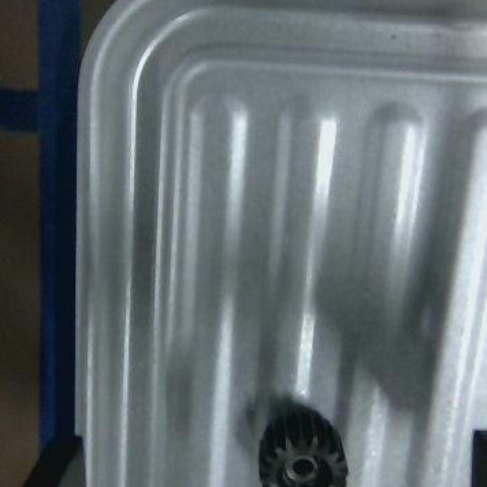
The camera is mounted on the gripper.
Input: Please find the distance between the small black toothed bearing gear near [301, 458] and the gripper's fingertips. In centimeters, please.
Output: 0.8 centimeters
